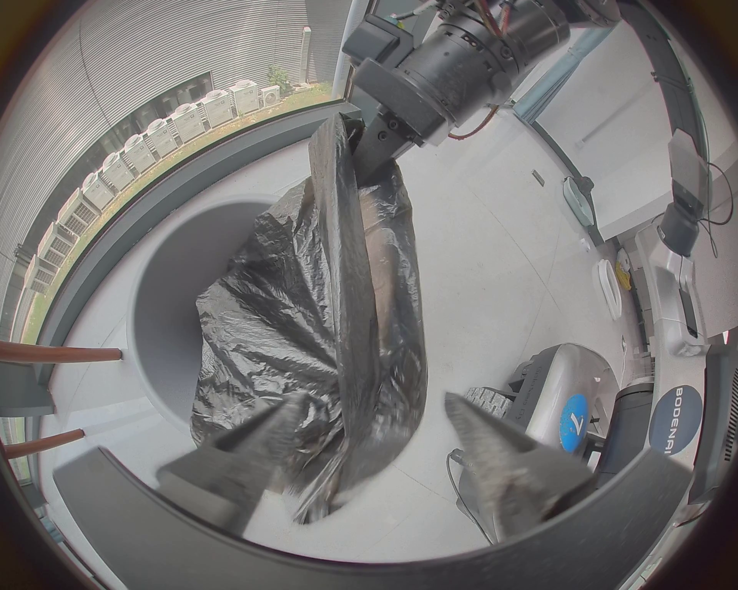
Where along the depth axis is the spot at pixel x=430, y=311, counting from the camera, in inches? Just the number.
18.0

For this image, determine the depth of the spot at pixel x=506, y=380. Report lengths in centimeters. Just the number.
46.9

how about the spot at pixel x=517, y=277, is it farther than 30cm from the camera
yes

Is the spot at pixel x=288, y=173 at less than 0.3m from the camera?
no

